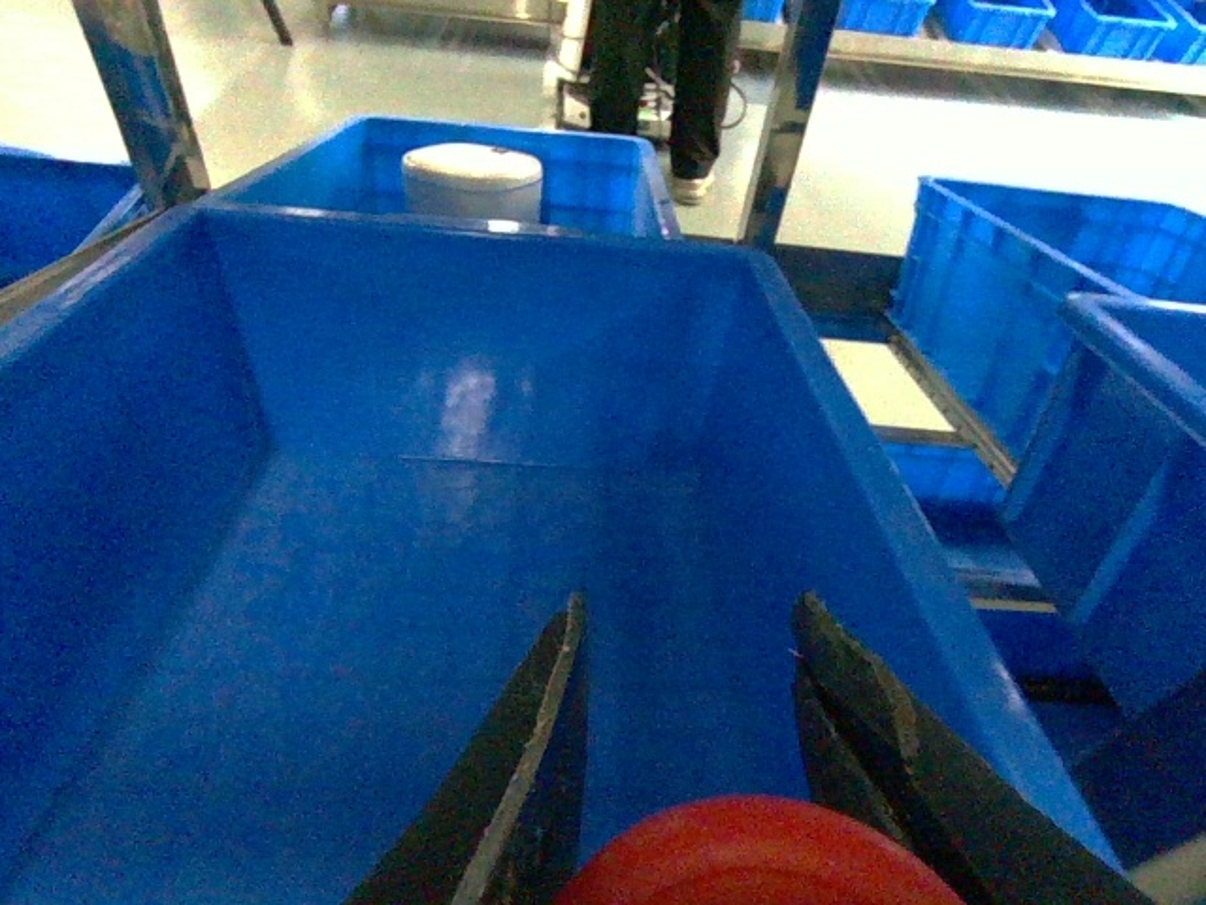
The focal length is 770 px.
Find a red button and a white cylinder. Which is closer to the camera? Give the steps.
Red button: at (758, 862), depth: about 6.2 cm
White cylinder: at (473, 180), depth: about 73.6 cm
Comparison: 6.2 < 73.6
Answer: red button
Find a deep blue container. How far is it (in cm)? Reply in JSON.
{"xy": [473, 547], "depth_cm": 47.8}
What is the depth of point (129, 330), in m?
0.372
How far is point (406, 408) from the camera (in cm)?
52.0
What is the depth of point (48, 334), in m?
0.316
